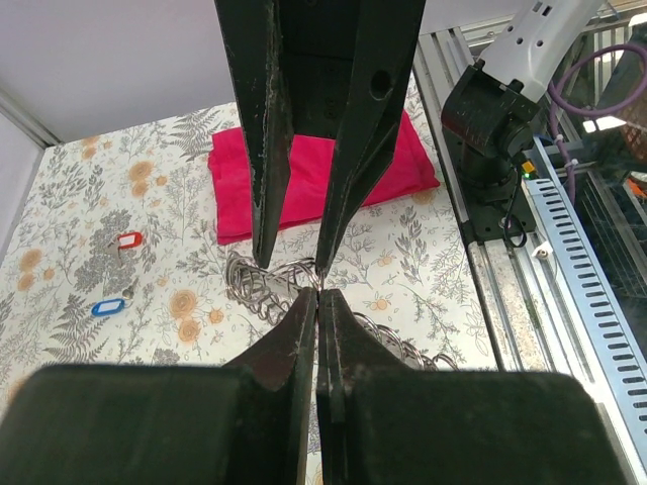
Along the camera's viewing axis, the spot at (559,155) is 51.3 cm out.
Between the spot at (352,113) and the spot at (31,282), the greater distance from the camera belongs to the spot at (31,282).
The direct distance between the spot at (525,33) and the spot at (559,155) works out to 20.7 cm.
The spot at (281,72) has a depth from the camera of 15.6 cm.
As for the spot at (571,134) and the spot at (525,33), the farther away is the spot at (571,134).
